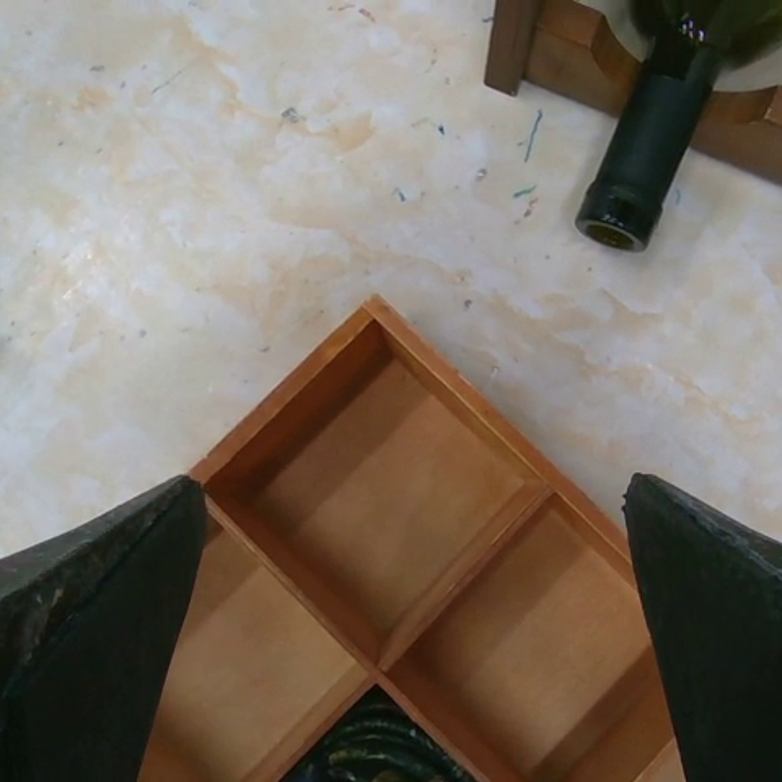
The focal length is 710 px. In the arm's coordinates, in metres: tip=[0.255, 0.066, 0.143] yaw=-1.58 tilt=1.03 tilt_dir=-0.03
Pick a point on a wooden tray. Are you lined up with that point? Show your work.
Wooden tray: at (416, 574)
Going straight down, the gripper lands at: (409, 502)
Gap right in the image ≈ 0.003 m
Gap up in the image ≈ -0.027 m
Image right, in the arm's axes = (cos(yaw), sin(yaw)) = (cos(-1.58), sin(-1.58)) = (-0.009, -1.000)
Image up, in the arm's axes = (-sin(yaw), cos(yaw)) = (1.000, -0.009)
Move = gap right · image right + gap up · image up = 0.003 · (-0.009, -1.000) + (-0.027) · (1.000, -0.009) = (-0.027, -0.003) m
Goal = tip + move = (0.255, 0.066) + (-0.027, -0.003) = (0.228, 0.063) m
Length of the move = √((-0.027)² + (-0.003)²) = 0.027 m
Lined up (within 0.02 m)? 0.027 ≥ 0.02, so no
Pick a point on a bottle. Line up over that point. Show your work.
Bottle: at (714, 33)
Going straight down, the gripper lands at: (409, 502)
Gap right in the image ≈ 0.108 m
Gap up in the image ≈ 0.166 m
Image right, in the arm's axes = (cos(yaw), sin(yaw)) = (cos(-1.58), sin(-1.58)) = (-0.009, -1.000)
Image up, in the arm's axes = (-sin(yaw), cos(yaw)) = (1.000, -0.009)
Move = gap right · image right + gap up · image up = 0.108 · (-0.009, -1.000) + 0.166 · (1.000, -0.009) = (0.165, -0.109) m
Goal = tip + move = (0.255, 0.066) + (0.165, -0.109) = (0.420, -0.043) m
Length of the move = √(0.165² + (-0.109)²) = 0.198 m
Already lined up (within 0.02 m)? 0.198 ≥ 0.02, so no
